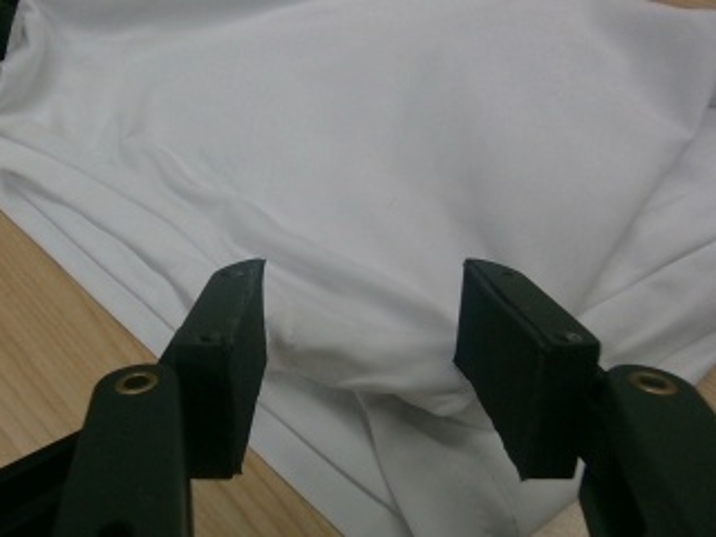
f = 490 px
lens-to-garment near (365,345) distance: 104 millimeters
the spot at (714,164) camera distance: 159 millimeters
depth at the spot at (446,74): 175 millimeters
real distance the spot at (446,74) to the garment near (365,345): 114 millimeters
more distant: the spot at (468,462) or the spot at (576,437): The spot at (468,462)
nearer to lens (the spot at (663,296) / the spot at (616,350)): The spot at (616,350)
